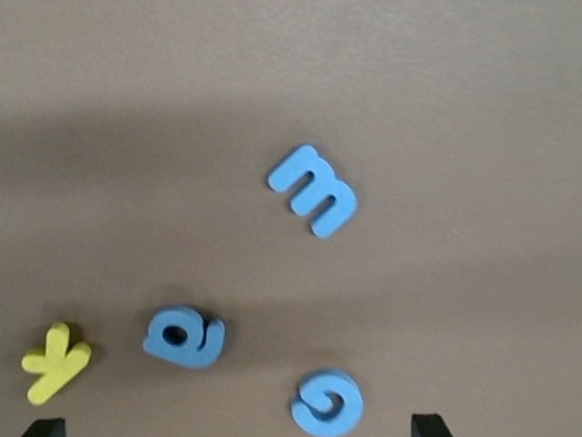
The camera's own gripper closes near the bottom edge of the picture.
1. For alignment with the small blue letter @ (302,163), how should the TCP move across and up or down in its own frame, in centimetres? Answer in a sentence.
The in-plane displacement from the gripper axis to the small blue letter @ (302,163) amounts to 2.2 centimetres to the right and 7.1 centimetres up.
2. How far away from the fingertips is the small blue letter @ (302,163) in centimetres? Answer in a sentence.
Right now, the small blue letter @ (302,163) is 11.4 centimetres from the gripper tips.
